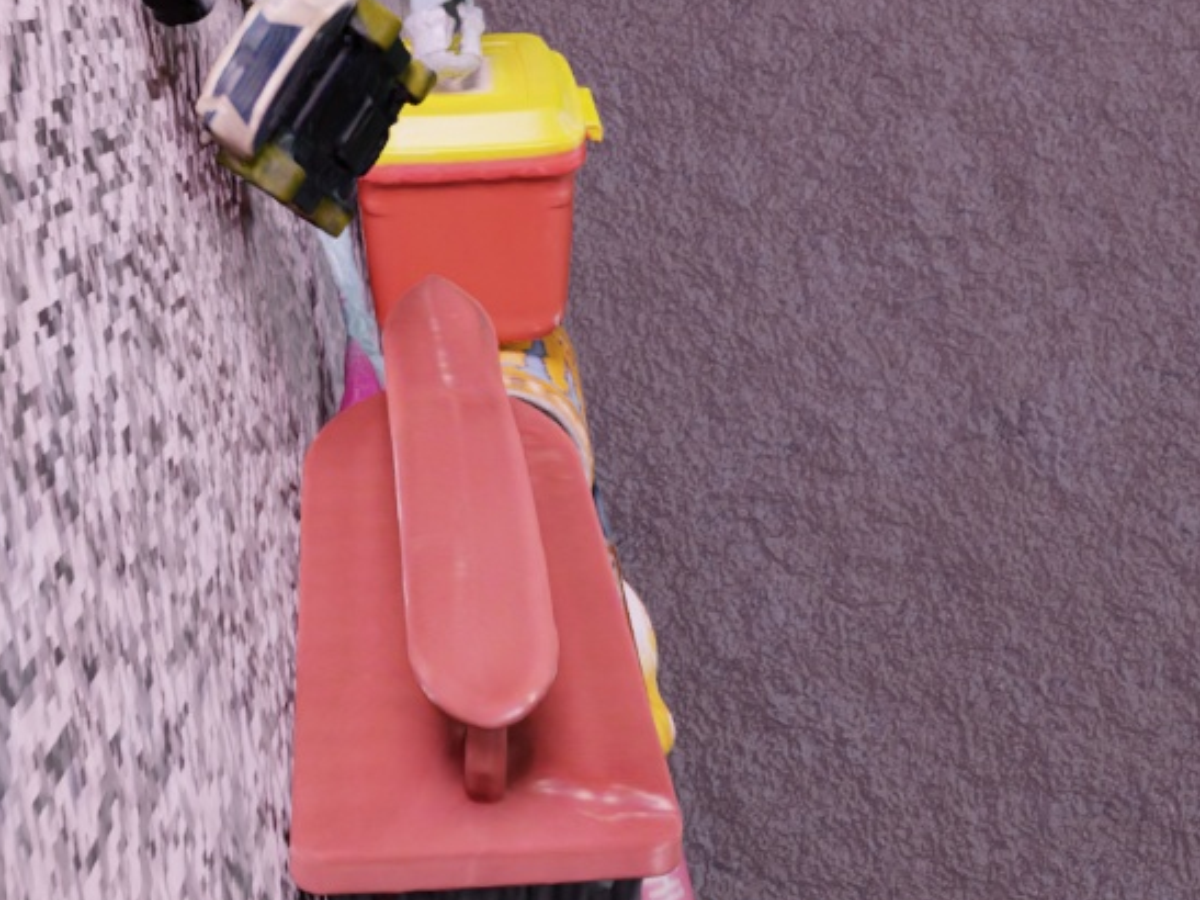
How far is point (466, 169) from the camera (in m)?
0.59
